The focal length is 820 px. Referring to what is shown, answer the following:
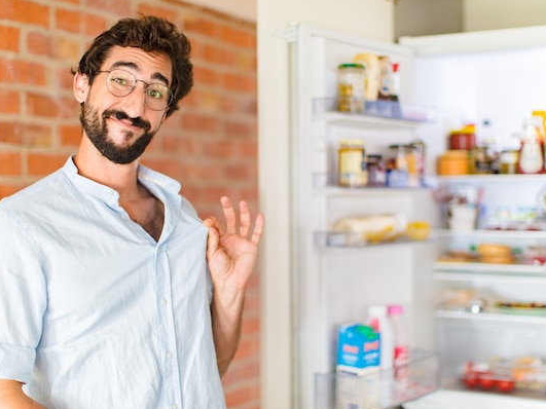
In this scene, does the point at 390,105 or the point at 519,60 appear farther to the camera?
the point at 519,60

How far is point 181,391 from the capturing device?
163cm

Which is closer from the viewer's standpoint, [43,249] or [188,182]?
[43,249]

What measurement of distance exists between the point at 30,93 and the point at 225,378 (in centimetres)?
90

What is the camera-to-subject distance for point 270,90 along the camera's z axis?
232 cm

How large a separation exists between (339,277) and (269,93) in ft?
2.02

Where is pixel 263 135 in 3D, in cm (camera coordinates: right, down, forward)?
(-3, -20, 230)

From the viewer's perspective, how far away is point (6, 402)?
1.36 m

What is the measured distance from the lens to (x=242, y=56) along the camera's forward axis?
2.21 m

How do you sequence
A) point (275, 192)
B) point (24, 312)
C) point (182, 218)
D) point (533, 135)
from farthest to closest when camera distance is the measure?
point (533, 135) > point (275, 192) > point (182, 218) > point (24, 312)

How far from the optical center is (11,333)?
54.3 inches

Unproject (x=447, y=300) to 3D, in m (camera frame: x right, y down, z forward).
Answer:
(0.65, 0.36, 3.02)

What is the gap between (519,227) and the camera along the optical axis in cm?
292

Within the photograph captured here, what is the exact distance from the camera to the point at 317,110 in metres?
2.36

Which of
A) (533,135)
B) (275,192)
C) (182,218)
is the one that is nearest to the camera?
(182,218)

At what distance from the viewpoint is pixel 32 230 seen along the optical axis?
4.71 ft

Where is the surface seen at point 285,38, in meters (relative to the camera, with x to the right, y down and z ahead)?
(0.04, -0.48, 2.34)

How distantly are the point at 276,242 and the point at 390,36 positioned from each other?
90 cm

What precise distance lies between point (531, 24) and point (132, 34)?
1941mm

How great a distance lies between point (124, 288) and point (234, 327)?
36cm

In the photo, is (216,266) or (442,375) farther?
(442,375)

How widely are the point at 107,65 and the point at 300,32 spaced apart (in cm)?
86

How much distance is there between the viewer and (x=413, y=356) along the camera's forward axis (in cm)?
267
